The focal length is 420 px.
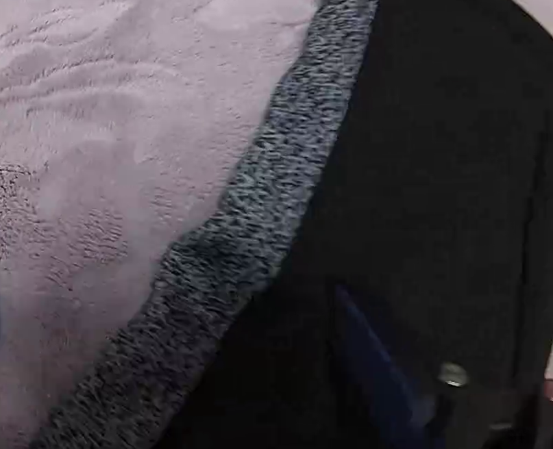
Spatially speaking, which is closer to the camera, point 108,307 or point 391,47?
point 108,307

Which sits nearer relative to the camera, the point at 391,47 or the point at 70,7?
the point at 70,7

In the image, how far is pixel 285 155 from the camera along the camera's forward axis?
0.415 feet

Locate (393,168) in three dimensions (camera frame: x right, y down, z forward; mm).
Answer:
(39, -17, 136)

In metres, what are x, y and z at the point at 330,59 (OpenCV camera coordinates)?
(0.021, -0.055, 0.138)

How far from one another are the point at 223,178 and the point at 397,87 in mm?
72

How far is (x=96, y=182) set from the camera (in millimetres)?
122

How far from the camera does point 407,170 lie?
137 mm

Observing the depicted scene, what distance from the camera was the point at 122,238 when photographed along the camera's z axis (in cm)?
12.3

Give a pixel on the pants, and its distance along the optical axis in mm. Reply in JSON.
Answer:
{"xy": [445, 150], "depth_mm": 143}

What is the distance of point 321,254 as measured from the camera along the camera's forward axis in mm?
125

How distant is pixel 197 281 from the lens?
0.374 feet

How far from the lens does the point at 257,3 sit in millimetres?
145

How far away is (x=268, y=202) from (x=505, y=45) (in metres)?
0.145

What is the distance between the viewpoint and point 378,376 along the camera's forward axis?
8.2 centimetres

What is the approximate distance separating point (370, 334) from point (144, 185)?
0.081 m
